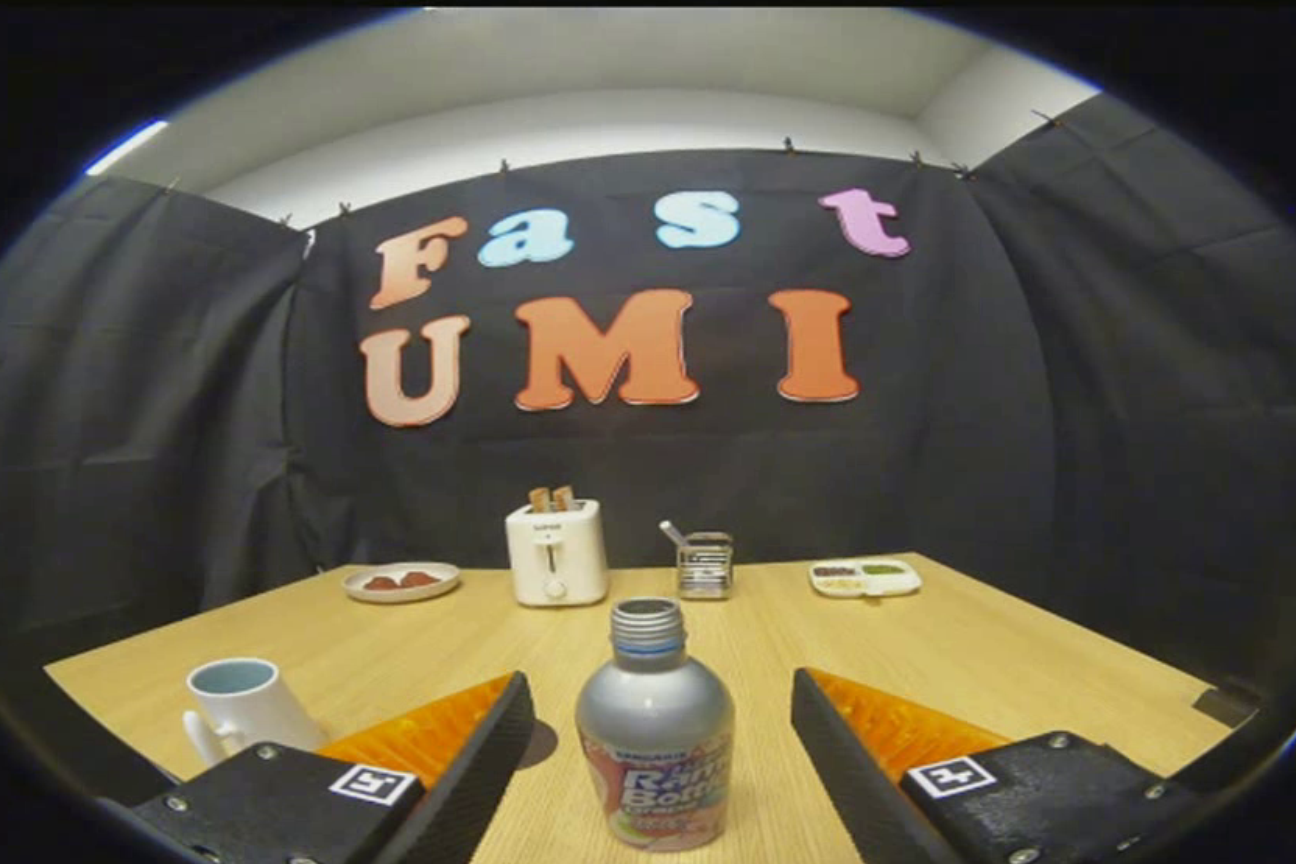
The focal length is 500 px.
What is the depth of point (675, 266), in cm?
91.4
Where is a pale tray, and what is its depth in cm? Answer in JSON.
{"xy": [865, 578], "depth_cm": 68.4}
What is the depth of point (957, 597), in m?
0.576
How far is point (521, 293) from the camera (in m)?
0.953
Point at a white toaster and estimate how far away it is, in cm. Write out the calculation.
Position in the image: (556, 553)
Edges: (511, 561), (604, 548)
Apparent size = √((604 − 511)² + (561 − 548)²) = 94 px
Physical size ≈ 13.6 cm
Distance from the camera = focal length × physical size / apparent size = 500 × 13.6 / 94 = 72.3 cm
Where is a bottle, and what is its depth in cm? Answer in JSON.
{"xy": [655, 726], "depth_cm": 18.1}
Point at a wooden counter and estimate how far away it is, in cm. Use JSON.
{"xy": [1005, 656], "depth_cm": 37.2}
